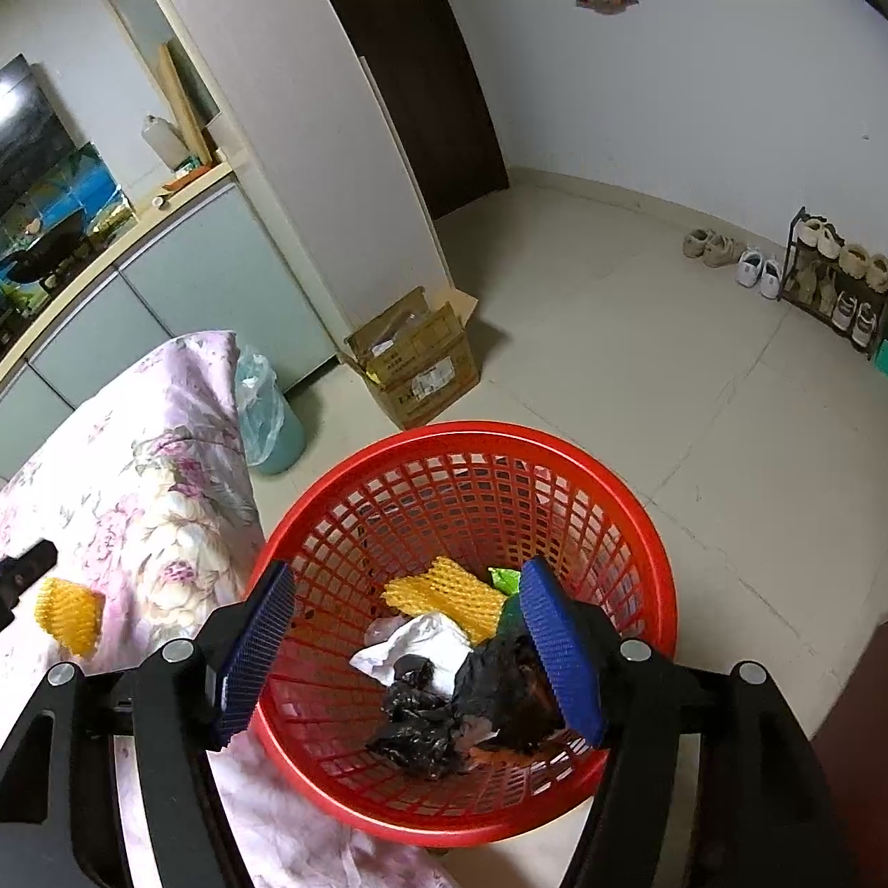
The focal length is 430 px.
Input: in the photo, does the red basket located at (483,495) have to go down or up to get to the brown cardboard box located at (413,355)?
Output: up
Input: Would the robot find the brown cardboard box located at (413,355) too wide for its fingers, which open to 29 inches?
Output: No.
Input: Measured from the camera, is the brown cardboard box located at (413,355) farther or closer than the red basket located at (483,495)?
Output: farther
